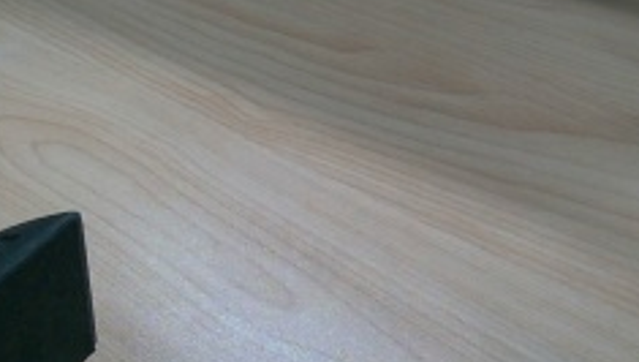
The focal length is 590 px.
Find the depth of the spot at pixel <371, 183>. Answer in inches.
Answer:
9.8 in
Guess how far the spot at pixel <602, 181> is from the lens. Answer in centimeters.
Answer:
26.1 cm
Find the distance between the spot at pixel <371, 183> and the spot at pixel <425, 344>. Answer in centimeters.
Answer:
7.8 cm
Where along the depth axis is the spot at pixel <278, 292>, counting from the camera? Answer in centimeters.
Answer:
20.1 cm
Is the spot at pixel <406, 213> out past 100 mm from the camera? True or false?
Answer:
true
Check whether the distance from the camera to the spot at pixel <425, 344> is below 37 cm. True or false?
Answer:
true
